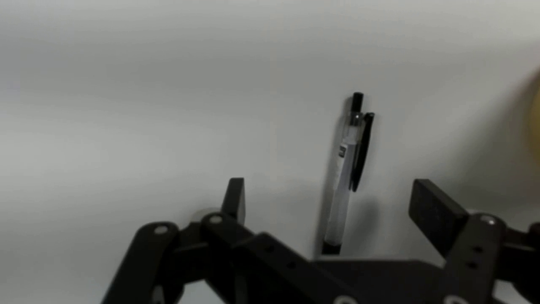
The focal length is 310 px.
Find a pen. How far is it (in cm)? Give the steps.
Pixel: (355, 136)
Endpoints: (329, 254), (361, 112)
Apparent size = sqrt((361 - 329)^2 + (254 - 112)^2) = 146 px
Physical size: about 8.9 cm
Depth = focal length * physical size / apparent size = 310 * 8.9 / 146 = 18.9 cm
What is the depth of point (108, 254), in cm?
21.5
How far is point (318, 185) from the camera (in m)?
0.19
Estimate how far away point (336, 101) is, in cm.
17.3
